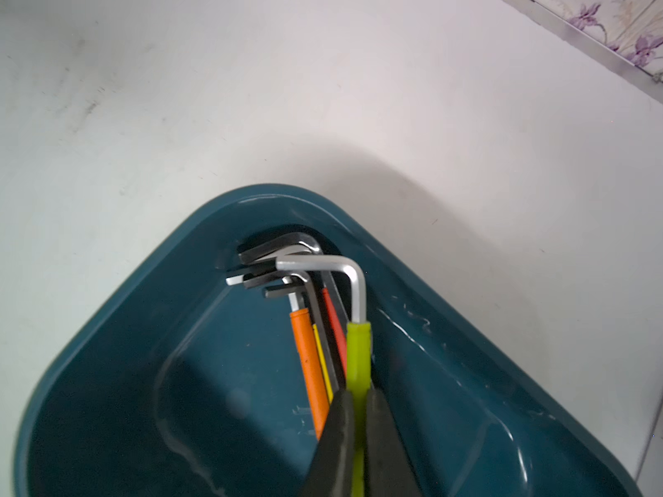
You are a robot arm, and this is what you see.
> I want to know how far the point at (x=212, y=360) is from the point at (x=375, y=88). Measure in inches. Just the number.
8.3
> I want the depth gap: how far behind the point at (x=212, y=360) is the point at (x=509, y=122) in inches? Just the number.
1.2
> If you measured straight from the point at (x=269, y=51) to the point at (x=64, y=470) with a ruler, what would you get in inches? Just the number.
9.8
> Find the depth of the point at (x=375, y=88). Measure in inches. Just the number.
8.3
